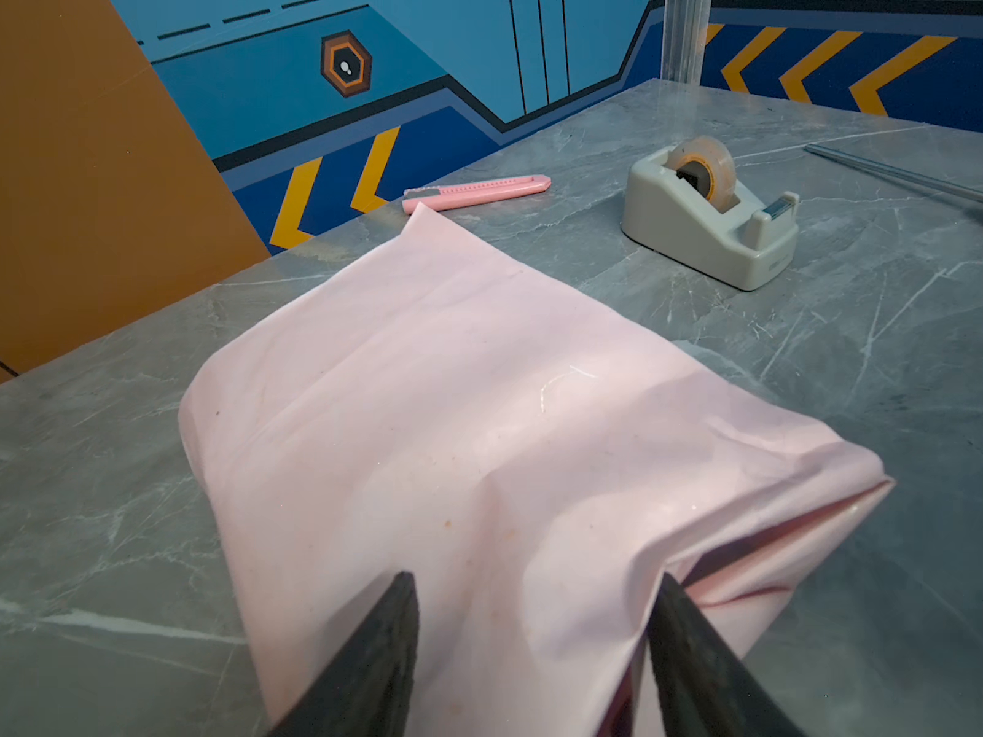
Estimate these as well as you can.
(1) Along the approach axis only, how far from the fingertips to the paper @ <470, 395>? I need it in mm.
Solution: 58
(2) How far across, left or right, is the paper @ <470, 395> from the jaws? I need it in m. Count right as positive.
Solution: -0.020
